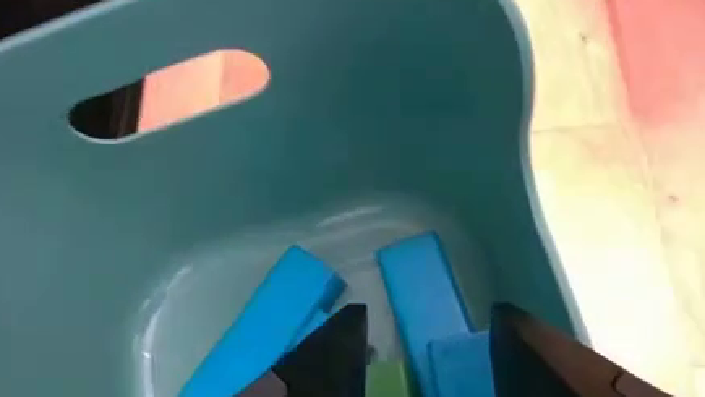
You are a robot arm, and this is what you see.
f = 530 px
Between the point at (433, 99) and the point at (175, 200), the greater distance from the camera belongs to the point at (175, 200).
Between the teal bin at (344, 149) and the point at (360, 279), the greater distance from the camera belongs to the point at (360, 279).
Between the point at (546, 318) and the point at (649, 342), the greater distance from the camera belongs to the point at (649, 342).
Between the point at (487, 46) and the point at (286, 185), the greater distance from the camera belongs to the point at (286, 185).
